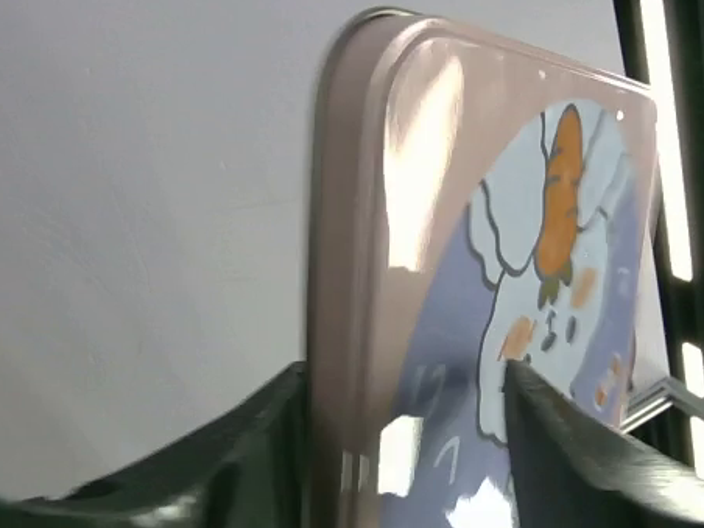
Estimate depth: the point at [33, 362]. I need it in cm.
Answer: about 67.7 centimeters
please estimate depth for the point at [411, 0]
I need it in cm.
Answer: about 68.4 centimeters
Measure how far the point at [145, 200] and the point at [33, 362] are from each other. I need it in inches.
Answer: about 8.4 inches
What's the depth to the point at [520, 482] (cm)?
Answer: about 11.3 centimeters
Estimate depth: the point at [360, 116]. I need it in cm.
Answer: about 11.7 centimeters
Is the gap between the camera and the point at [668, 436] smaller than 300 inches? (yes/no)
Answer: yes
